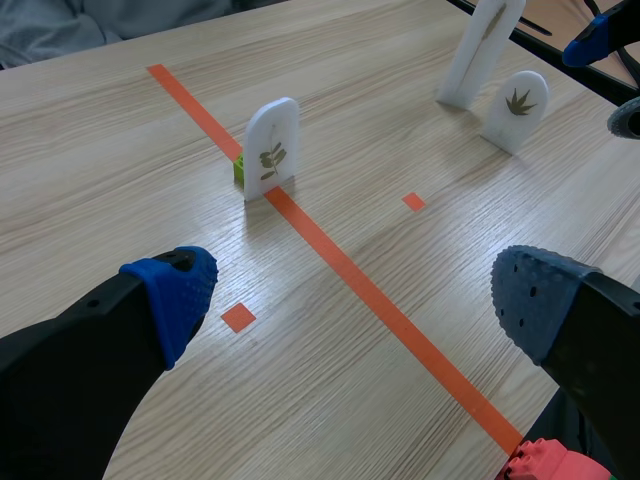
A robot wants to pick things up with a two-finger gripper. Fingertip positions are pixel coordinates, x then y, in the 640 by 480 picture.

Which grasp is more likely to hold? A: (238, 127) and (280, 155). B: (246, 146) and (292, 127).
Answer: A

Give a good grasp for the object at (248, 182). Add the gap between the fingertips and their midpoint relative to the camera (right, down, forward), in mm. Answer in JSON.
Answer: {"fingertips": [[230, 155], [305, 120]], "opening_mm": 80, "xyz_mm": [-45, -95, 333]}

